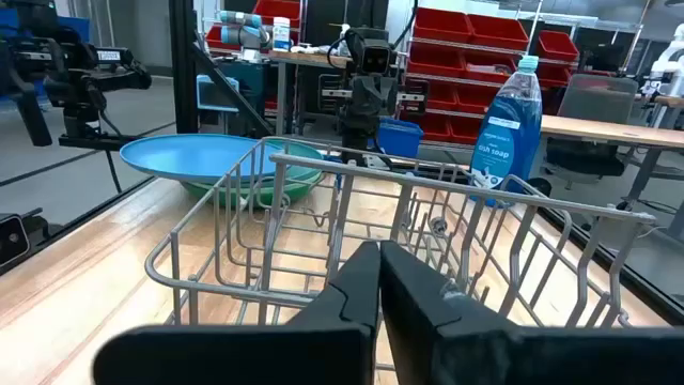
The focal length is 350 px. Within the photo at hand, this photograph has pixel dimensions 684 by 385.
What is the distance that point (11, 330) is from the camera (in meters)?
0.292

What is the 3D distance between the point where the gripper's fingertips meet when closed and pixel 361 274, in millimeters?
31

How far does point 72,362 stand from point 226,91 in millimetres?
554

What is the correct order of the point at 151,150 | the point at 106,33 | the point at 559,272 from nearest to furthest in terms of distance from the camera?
the point at 559,272
the point at 151,150
the point at 106,33

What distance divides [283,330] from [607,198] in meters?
3.791

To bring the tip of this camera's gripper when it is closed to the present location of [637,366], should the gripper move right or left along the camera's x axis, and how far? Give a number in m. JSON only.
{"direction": "right", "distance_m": 0.019}

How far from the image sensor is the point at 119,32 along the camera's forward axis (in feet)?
14.331

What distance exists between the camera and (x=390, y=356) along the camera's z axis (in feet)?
0.992

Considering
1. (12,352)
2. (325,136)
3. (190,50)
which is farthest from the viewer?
(325,136)

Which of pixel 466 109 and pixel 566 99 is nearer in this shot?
pixel 566 99

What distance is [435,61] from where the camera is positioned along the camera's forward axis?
3.441m

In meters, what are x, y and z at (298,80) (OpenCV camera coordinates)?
(-0.364, -0.903, 2.760)

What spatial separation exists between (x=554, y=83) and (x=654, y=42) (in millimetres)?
1254

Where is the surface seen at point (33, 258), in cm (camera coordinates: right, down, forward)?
(-34.7, 7.2, 38.3)

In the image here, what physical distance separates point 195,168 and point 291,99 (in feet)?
7.455

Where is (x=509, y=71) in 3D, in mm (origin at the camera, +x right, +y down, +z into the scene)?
(1670, -1244, 3485)

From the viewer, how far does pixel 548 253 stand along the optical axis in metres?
0.521

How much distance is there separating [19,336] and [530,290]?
523mm

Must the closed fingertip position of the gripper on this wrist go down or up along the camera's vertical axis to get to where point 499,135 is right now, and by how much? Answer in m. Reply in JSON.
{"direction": "up", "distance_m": 0.126}

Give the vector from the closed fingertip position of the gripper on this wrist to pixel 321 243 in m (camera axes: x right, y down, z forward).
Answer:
(-0.043, 0.050, 0.372)

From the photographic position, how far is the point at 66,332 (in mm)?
295

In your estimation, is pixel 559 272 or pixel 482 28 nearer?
pixel 559 272

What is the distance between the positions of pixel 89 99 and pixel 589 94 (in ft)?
11.011

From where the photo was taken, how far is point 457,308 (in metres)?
0.063

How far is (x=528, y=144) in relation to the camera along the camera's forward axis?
0.619m

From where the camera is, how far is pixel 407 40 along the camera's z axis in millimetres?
3479

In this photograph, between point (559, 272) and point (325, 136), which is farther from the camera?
point (325, 136)
